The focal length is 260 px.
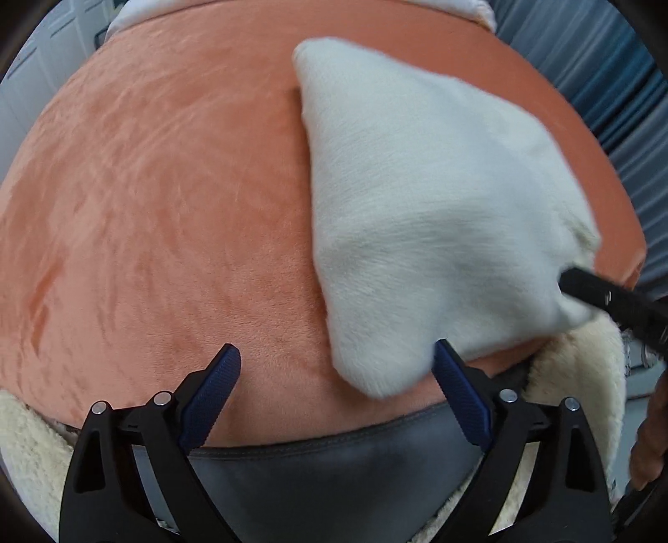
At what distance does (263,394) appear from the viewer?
0.141m

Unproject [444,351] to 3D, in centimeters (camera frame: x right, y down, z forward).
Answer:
(5.1, 3.5, 10.5)

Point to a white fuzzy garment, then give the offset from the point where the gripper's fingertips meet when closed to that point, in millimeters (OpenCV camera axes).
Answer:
[417, 200], offset (38, -68, -23)

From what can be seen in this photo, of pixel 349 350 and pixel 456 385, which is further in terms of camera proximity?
pixel 349 350

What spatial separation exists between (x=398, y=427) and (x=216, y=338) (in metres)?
0.141

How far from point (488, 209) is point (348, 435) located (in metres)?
0.164

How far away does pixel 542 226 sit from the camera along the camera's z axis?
0.386ft

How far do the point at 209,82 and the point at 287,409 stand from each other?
332mm

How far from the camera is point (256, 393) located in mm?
140

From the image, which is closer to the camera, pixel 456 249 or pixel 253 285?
pixel 456 249

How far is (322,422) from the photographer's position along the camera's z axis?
0.466 ft

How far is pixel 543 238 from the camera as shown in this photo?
0.117 meters

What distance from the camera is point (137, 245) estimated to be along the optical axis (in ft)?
0.483

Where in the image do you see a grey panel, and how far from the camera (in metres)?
(334,459), 0.149 metres

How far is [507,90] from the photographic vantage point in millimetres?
354

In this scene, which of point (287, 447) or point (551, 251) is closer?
point (551, 251)

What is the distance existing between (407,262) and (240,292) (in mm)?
102

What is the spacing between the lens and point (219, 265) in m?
0.155

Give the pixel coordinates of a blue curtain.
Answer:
(634,125)

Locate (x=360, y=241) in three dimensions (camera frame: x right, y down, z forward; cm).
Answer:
(1.3, -1.5, 11.5)
